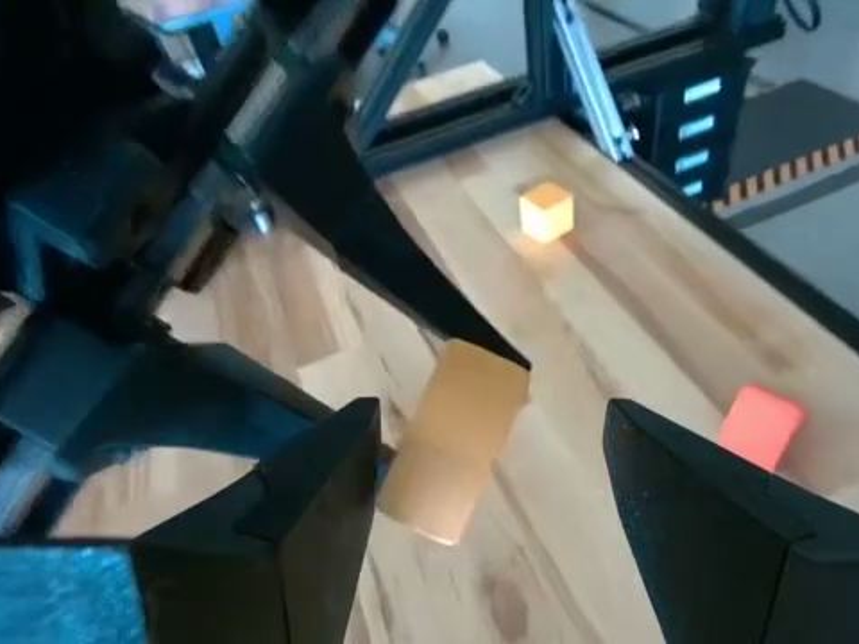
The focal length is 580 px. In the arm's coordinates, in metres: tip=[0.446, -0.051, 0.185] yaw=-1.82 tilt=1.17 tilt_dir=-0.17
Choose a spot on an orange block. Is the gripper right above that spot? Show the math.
Orange block: pixel (761, 423)
Where the gripper would land: (503, 428)
Error right in the image ≈ 0.119 m
Error up in the image ≈ 0.116 m
Image right, in the arm's axes = (cos(yaw), sin(yaw)) = (cos(-1.82), sin(-1.82)) = (-0.247, -0.969)
Image up, in the arm's axes = (-sin(yaw), cos(yaw)) = (0.969, -0.247)
Move = error right * image right + error up * image up = 0.119 * (-0.247, -0.969) + 0.116 * (0.969, -0.247) = (0.083, -0.144) m
New position = tip + move = (0.446, -0.051) + (0.083, -0.144) = (0.529, -0.195) m
Length of the move = sqrt(0.083^2 + (-0.144)^2) = 0.166 m
Lined up (within 0.02 m)? 0.166 >= 0.02, so no
